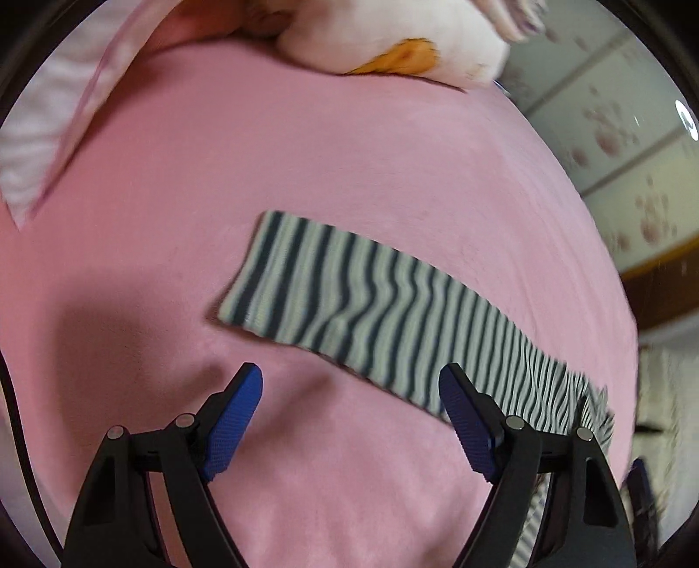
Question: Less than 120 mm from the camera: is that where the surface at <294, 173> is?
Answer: no

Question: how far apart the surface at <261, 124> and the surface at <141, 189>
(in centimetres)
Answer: Best guess: 12.9 cm.

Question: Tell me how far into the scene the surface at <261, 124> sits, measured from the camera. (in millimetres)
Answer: About 214 mm.

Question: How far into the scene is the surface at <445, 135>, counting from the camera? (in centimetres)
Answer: About 36.7 cm.

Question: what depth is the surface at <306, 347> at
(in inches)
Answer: 6.8 in or so.

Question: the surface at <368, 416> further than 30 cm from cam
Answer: no

